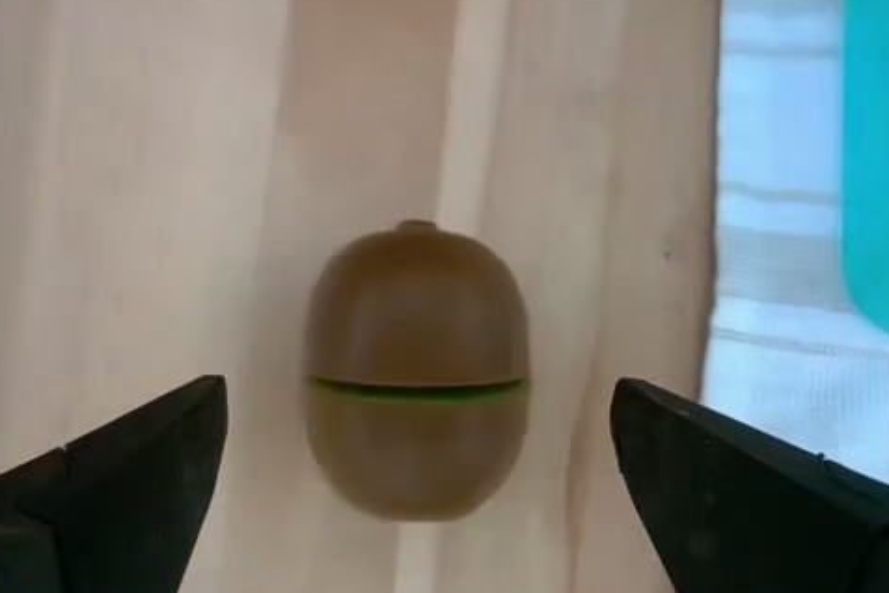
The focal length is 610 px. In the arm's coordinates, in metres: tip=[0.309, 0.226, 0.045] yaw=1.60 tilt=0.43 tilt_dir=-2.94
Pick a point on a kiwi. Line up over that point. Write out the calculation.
Kiwi: pixel (418, 396)
Where the gripper would land: (422, 402)
Error right in the picture: about -0.001 m
Error up in the picture: about 0.001 m
Picture right, in the arm's axes = (cos(yaw), sin(yaw)) = (cos(1.60), sin(1.60)) = (-0.029, 1.000)
Picture up, in the arm's axes = (-sin(yaw), cos(yaw)) = (-1.000, -0.029)
Move = error right * picture right + error up * picture up = -0.001 * (-0.029, 1.000) + 0.001 * (-1.000, -0.029) = (-0.001, -0.001) m
New position = tip + move = (0.309, 0.226) + (-0.001, -0.001) = (0.308, 0.225) m
Length of the move = sqrt((-0.001)^2 + (-0.001)^2) = 0.001 m
Already lined up (within 0.02 m)? 0.001 < 0.02, so yes
